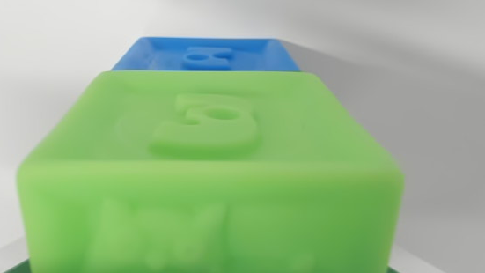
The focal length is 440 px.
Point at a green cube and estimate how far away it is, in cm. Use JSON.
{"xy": [182, 187], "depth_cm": 7.1}
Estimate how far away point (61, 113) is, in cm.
17.6
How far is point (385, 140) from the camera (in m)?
0.177
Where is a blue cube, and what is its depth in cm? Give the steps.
Position in the image: (157, 53)
Edge pixels: (126, 53), (289, 54)
Size in pixels = √((289 - 126)² + (54 - 53)²) = 163 px
True size ≈ 5.6 cm
Depth = focal length × true size / size in pixels = 440 × 5.6 / 163 = 15.1 cm
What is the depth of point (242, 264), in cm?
7.7
